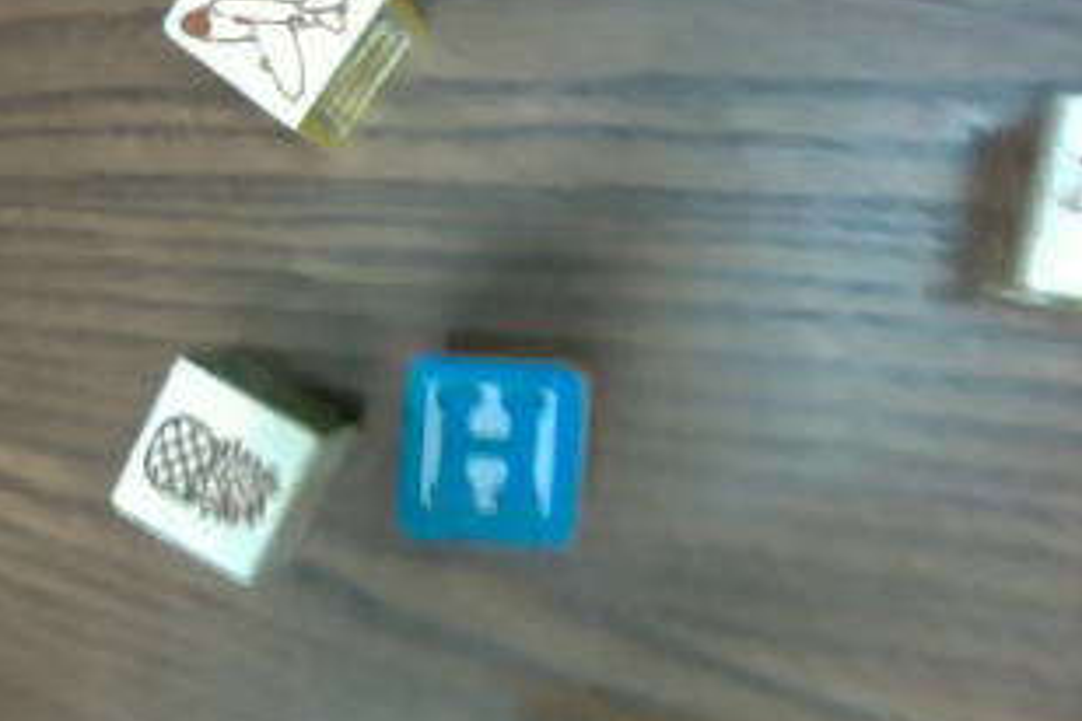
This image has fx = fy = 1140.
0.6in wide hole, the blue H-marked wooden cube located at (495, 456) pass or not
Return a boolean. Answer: False
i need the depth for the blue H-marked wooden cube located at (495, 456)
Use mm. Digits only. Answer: 190
